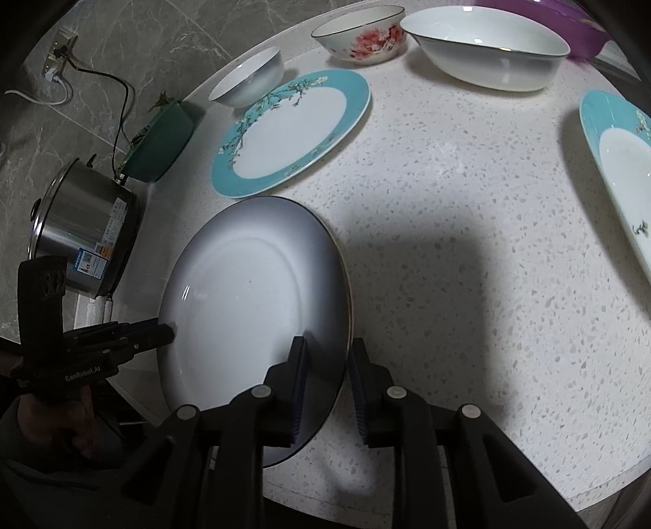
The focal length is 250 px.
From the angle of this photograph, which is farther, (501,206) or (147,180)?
(147,180)

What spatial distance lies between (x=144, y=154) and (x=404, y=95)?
43.1cm

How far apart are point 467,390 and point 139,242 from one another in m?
0.457

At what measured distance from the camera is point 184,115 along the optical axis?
0.349 metres

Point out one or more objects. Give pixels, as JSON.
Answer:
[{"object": "steel pot", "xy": [81, 228]}]

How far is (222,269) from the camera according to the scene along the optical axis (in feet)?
0.606

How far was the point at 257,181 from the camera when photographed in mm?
200

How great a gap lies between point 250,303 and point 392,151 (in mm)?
143

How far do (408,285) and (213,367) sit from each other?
14.6 centimetres

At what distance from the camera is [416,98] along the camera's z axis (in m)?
0.155

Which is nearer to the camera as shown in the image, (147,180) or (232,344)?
(232,344)

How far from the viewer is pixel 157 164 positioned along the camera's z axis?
0.357m

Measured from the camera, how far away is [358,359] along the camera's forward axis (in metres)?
0.097

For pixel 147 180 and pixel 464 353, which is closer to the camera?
pixel 464 353

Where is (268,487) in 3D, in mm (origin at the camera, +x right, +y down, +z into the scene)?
(-35, 132, 118)

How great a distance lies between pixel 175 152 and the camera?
14.46 inches

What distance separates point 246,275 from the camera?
0.169 meters

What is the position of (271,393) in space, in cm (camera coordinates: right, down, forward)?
(-1.7, 3.6, 7.4)
